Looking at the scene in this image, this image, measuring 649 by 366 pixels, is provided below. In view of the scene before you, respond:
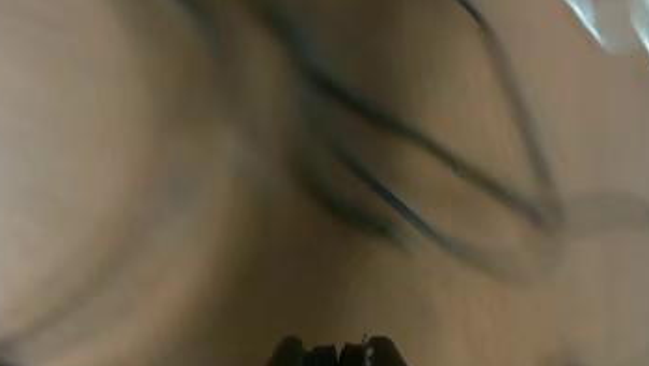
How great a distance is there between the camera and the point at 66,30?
0.730 ft

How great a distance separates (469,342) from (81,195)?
253 millimetres

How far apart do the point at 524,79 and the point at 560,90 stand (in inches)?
1.33

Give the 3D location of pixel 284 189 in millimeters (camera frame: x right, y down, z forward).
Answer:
(-19, 3, 287)

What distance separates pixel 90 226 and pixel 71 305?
0.111 feet

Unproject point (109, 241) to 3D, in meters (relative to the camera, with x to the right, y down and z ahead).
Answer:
(-0.088, 0.024, 0.251)

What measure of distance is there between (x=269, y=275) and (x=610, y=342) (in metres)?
0.313

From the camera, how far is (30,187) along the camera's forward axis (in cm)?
23.1

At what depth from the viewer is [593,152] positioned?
1.310 ft

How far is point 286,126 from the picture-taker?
27.8 centimetres

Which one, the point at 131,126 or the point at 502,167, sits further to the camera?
the point at 502,167

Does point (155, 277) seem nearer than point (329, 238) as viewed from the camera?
Yes

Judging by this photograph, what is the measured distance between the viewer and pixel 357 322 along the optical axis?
33.1 cm

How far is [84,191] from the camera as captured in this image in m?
0.241

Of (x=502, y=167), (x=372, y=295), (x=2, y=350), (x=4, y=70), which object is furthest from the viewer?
(x=502, y=167)

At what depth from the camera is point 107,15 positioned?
0.228 m

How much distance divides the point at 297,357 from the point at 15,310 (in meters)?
0.196

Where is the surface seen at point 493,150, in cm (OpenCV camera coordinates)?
(9.8, -1.9, 35.1)

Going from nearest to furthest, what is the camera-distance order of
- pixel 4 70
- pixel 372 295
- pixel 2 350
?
pixel 4 70
pixel 2 350
pixel 372 295

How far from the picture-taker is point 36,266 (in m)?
0.240

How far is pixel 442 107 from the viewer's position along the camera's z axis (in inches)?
12.70

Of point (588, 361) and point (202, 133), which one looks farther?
point (588, 361)

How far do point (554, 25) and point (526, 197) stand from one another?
105mm
